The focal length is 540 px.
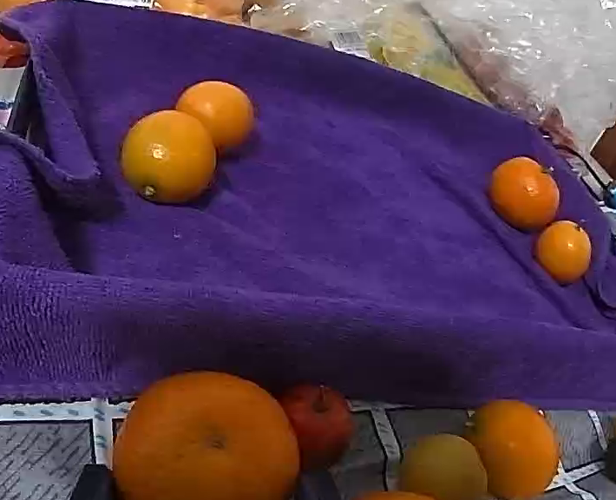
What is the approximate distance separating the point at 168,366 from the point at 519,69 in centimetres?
36.0

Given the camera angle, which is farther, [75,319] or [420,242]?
[420,242]

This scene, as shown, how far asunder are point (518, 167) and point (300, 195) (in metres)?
0.144

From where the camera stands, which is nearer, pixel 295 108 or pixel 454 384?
pixel 454 384

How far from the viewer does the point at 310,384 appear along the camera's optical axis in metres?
0.139

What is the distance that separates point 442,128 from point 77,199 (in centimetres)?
25.4

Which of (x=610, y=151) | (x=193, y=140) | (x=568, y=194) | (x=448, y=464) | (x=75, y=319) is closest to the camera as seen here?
(x=75, y=319)

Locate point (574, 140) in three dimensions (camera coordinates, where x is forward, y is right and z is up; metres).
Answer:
(0.450, 0.251, 0.110)

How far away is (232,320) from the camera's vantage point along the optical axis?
0.125 m

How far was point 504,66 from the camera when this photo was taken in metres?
0.374

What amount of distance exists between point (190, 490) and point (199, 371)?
2.9 centimetres

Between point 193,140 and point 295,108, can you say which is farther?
point 295,108

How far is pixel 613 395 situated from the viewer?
216 mm

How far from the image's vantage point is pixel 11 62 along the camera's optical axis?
24.3cm

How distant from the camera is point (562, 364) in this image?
186mm

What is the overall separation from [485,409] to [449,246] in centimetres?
10.7

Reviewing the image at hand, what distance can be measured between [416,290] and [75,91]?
16.8 cm

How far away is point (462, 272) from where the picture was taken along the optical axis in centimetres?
24.0

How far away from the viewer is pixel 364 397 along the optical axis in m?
0.157

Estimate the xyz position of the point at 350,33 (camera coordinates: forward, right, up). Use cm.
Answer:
(34.0, 3.3, 14.6)

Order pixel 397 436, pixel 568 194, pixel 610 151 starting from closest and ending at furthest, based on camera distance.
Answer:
pixel 397 436, pixel 568 194, pixel 610 151

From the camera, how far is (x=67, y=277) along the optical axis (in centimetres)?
10.7

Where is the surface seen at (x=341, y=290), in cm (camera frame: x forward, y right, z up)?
(19.1, 1.2, -1.4)
